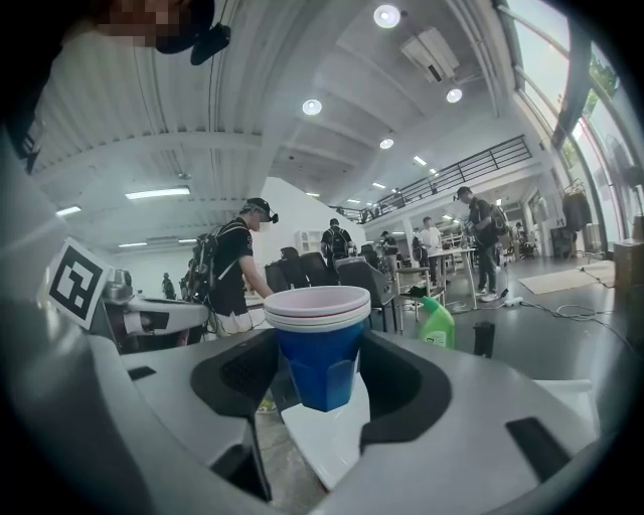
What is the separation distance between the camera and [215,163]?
6.232 ft

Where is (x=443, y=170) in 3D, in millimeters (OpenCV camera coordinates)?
(4288, -2933, 4157)

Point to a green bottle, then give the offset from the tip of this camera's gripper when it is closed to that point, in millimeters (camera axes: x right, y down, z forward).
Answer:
(435, 323), offset (258, 105, 169)

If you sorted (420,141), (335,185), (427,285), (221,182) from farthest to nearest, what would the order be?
(335,185)
(420,141)
(221,182)
(427,285)

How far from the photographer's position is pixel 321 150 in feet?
19.474

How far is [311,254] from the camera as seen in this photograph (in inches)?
63.11

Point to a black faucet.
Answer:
[483, 339]

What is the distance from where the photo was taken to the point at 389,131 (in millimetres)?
4980

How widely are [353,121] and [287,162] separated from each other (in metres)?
3.306

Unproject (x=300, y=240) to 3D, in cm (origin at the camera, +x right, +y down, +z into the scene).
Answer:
(-59.6, -31.8, 400.0)

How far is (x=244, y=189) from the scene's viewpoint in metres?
2.821

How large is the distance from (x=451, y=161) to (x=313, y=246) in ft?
18.925

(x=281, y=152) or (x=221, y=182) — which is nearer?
(x=221, y=182)

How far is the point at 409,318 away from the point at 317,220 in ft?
11.776

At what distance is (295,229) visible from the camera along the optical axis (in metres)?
4.016

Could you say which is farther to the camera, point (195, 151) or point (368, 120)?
point (368, 120)

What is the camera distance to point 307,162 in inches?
255.37

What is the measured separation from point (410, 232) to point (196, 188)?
264.56 inches

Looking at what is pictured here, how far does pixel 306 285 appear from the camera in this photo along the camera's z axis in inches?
78.60
